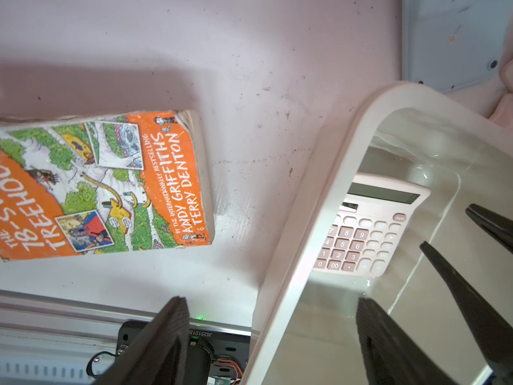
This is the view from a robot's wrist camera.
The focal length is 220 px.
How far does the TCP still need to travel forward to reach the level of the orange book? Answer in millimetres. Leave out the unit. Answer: 109
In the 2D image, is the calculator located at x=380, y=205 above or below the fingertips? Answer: above
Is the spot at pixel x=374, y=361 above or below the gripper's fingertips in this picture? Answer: below
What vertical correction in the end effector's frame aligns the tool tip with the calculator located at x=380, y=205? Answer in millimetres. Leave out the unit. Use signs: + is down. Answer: 45
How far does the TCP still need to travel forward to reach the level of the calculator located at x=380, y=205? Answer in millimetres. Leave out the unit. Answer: 161
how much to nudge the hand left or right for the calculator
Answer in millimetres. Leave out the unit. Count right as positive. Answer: 116
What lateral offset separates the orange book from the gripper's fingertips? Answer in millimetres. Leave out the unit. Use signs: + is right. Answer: -165
